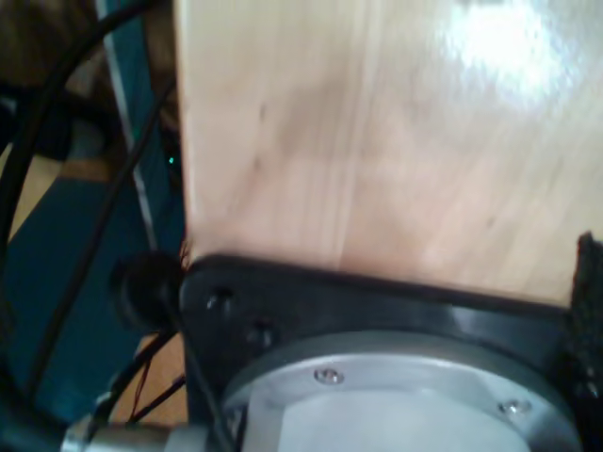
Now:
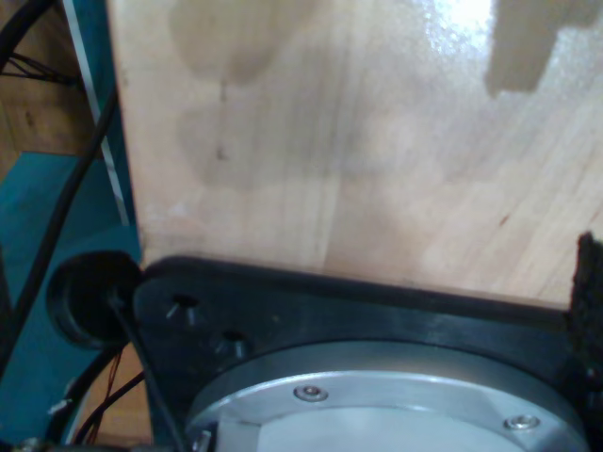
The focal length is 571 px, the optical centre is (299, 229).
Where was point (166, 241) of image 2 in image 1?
[209, 240]
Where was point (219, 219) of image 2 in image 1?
[254, 221]
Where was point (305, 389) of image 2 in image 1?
[324, 372]
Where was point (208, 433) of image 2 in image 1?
[240, 413]
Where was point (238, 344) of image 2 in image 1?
[267, 333]
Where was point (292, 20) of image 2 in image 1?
[316, 58]
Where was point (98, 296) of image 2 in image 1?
[150, 288]
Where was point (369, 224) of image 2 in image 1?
[379, 225]
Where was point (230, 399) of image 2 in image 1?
[259, 380]
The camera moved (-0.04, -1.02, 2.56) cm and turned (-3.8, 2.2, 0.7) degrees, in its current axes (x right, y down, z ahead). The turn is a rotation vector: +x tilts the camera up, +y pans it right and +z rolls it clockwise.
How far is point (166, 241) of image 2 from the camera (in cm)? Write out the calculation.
In image 1: (209, 240)
Lens distortion: small
Corrected for the turn = (209, 240) rotated by (3.8, -2.2, -0.7) degrees = (186, 203)
Shift in y = 203 − 241 = -38 px
Pixels from centre = 203 − 229 = -26 px
Depth = (focal length × move down − pixels from centre × move ahead) / shift = (571 × (-1.02) − (-26) × 2.56) / (-38) = (-582.42 − (-66.56)) / (-38) = -515.86 / (-38) = 13.6 cm
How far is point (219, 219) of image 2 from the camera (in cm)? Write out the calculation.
In image 1: (254, 221)
Lens distortion: small
Corrected for the turn = (254, 221) rotated by (3.8, -2.2, -0.7) degrees = (231, 184)
Shift in y = 184 − 219 = -35 px
Pixels from centre = 184 − 229 = -45 px
Depth = (focal length × move down − pixels from centre × move ahead) / shift = (571 × (-1.02) − (-45) × 2.56) / (-35) = (-582.42 − (-115.2)) / (-35) = -467.22 / (-35) = 13.3 cm
